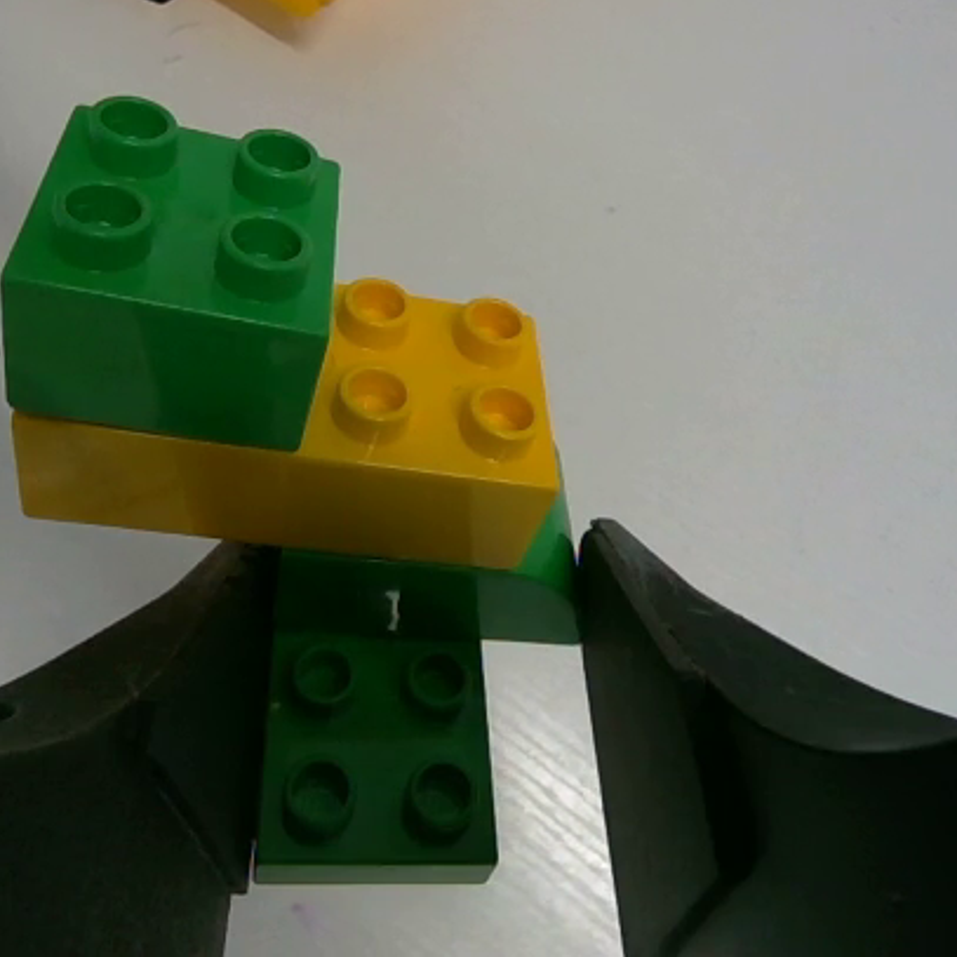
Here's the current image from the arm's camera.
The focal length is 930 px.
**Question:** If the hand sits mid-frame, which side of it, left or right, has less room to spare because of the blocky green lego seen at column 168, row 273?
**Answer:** left

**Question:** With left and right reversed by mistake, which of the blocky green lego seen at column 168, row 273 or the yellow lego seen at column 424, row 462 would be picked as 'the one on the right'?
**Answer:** the blocky green lego

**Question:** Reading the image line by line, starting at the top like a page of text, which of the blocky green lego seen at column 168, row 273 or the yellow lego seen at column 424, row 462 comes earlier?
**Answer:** the blocky green lego

